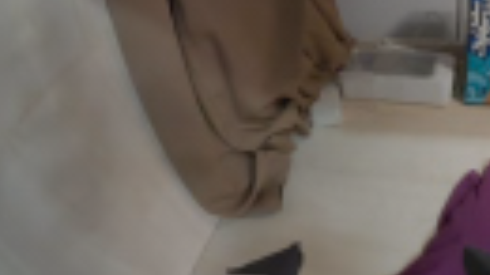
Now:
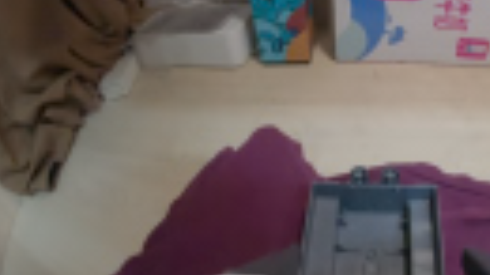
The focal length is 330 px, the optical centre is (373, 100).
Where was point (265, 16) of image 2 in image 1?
[477, 70]
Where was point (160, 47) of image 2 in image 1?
[374, 85]
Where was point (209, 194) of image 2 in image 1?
[476, 202]
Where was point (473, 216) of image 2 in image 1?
out of view
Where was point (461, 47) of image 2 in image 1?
out of view
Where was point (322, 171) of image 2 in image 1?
out of view
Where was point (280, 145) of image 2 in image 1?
out of view
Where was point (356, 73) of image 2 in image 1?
out of view
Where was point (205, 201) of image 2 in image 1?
[475, 207]
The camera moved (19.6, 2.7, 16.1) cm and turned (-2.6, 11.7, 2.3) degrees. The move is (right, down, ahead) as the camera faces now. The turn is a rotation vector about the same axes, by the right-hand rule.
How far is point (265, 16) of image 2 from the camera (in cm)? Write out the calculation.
In image 1: (477, 70)
Lens distortion: too large to triangulate
Depth ≈ 38.9 cm
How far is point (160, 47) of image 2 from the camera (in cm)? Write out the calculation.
In image 1: (374, 85)
Lens distortion: too large to triangulate
Depth ≈ 41.7 cm
